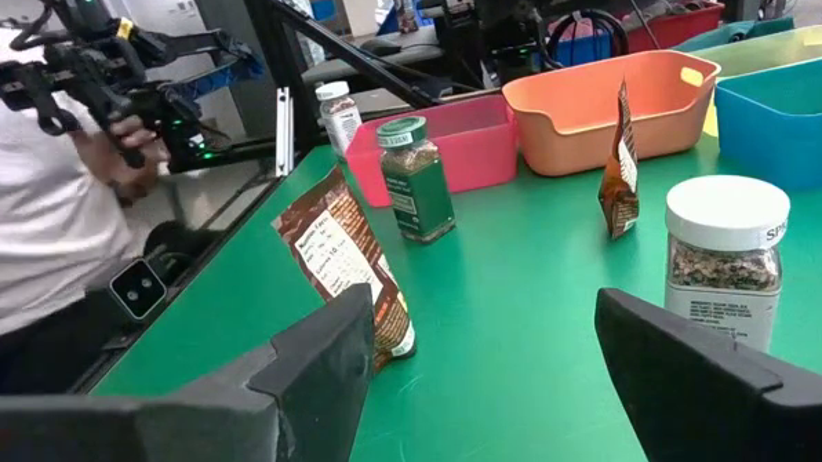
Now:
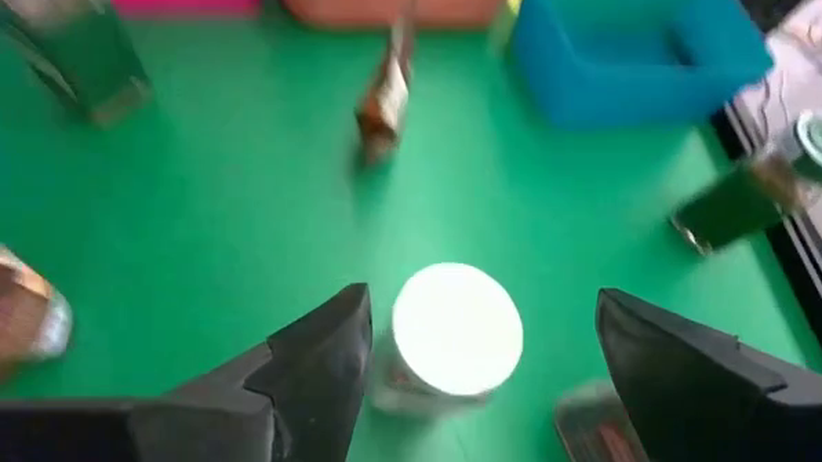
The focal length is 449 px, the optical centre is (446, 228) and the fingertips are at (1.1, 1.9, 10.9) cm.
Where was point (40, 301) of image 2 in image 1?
[405, 316]
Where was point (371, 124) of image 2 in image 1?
[612, 196]
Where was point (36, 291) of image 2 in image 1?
[404, 308]
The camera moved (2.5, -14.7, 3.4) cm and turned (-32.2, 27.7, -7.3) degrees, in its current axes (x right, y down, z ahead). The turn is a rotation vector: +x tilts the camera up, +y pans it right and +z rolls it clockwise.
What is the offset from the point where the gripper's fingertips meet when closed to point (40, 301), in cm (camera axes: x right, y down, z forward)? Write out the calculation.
In image 1: (405, 316)
Lens distortion: small
With the camera's turn undone = (405, 316) rotated by (32.2, -27.7, 7.3) degrees = (142, 15)
Shift in y = 15 - 301 = -286 px
Pixels from centre = 15 - 228 = -213 px
Depth = (focal length * move down - pixels from centre * move ahead) / shift = (449 * (-14.7) - (-213) * 3.4) / (-286) = (-6600.3 - (-724.2)) / (-286) = -5876.1 / (-286) = 20.5 cm
Right of the camera: about -18.8 cm
Down from the camera: about 3.4 cm
From the fingertips = (right, down, depth) - fingertips = (-18.8, 3.4, 20.5) - (1.1, 1.9, 10.9) = (-19.9, 1.5, 9.6) cm
Between the fingers? no
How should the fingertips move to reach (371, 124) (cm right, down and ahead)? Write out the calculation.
In image 1: (612, 196)
Lens distortion: small
With the camera's turn undone = (612, 196) rotated by (32.2, -27.7, 7.3) degrees = (414, -81)
Shift in y = -81 - 124 = -205 px
Pixels from centre = -81 - 228 = -309 px
Depth = (focal length * move down - pixels from centre * move ahead) / shift = (449 * (-14.7) - (-309) * 3.4) / (-205) = (-6600.3 - (-1050.6)) / (-205) = -5549.7 / (-205) = 27.1 cm
Right of the camera = (x - centre x) * depth / focal length = (371 - 446) * 27.1 / 449 = -4.5 cm
Down from the camera = (y - centre y) * depth / focal length = (124 - 228) * 27.1 / 449 = -6.3 cm
From the fingertips = (right, down, depth) - fingertips = (-4.5, -6.3, 27.1) - (1.1, 1.9, 10.9) = (-5.6, -8.2, 16.2) cm
Between the fingers? no
